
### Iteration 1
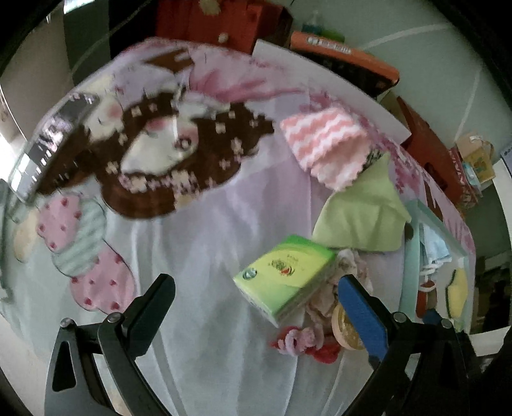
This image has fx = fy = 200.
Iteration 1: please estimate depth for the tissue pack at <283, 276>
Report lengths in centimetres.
12.3

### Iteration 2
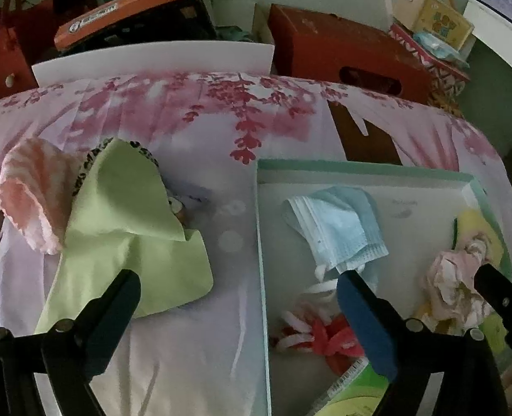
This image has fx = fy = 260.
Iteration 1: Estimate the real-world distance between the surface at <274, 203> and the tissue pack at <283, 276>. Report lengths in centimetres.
7.6
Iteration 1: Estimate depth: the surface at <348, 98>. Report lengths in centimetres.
32.4
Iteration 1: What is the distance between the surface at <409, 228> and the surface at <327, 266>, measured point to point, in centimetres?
19.9
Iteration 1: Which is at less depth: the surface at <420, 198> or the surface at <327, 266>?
surface at <327, 266>
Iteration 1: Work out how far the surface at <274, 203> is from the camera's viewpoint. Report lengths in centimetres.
17.9
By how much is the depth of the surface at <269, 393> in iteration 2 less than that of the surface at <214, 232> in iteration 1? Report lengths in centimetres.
4.4
